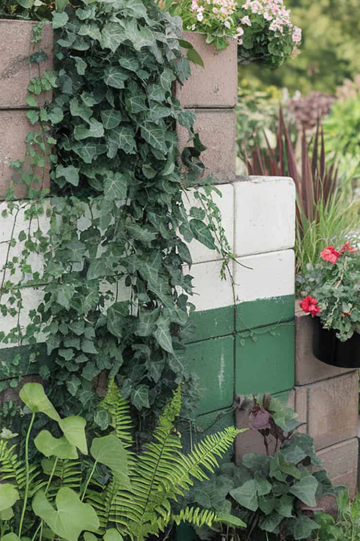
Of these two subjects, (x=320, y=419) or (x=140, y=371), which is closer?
(x=140, y=371)

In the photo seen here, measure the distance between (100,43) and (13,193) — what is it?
1.38 feet

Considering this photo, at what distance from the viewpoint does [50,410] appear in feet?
6.78

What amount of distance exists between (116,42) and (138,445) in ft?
3.59

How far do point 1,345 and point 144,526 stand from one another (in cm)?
63

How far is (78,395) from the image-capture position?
2172mm

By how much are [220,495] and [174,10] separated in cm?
143

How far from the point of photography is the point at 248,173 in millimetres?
3632

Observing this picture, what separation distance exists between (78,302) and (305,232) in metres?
1.48

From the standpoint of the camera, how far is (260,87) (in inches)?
606

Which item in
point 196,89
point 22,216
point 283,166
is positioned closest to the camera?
point 22,216

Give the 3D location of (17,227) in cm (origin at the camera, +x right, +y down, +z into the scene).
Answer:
(-40, -11, 211)

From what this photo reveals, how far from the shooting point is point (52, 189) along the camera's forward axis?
7.21ft

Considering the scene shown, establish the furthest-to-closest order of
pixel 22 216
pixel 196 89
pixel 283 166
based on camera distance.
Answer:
1. pixel 283 166
2. pixel 196 89
3. pixel 22 216

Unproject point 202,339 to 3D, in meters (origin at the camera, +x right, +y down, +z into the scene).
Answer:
(0.07, 0.20, 2.57)

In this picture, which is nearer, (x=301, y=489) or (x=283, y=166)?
(x=301, y=489)

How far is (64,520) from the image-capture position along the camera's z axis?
6.49 ft

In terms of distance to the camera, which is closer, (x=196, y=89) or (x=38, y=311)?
(x=38, y=311)

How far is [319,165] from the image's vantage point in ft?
12.4

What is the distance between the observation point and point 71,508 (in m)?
2.00

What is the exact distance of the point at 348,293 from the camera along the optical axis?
110 inches

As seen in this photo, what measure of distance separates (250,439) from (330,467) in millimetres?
369

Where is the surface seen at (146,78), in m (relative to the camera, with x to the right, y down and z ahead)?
(-0.08, -0.48, 2.13)
